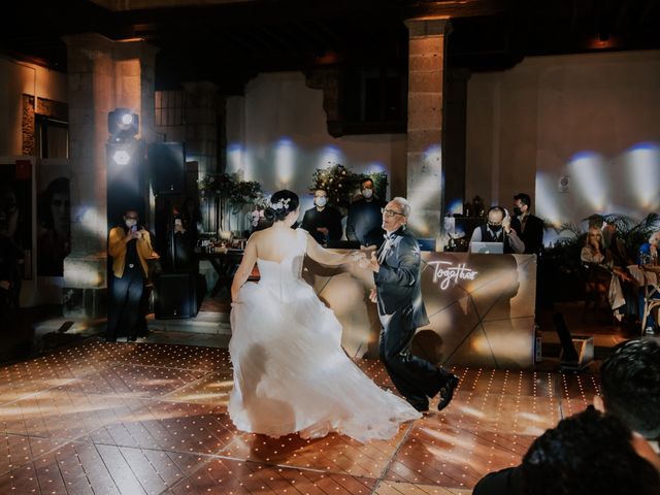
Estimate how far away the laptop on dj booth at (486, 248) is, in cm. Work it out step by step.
Edge pixels: (469, 247), (503, 248)
Real span ≈ 39.9 cm
Apparent span = √((503 - 469)² + (248 - 247)²) = 34 px
Focal length ≈ 680 px
Depth = focal length × real span / apparent span = 680 × 39.9 / 34 = 798.0 cm
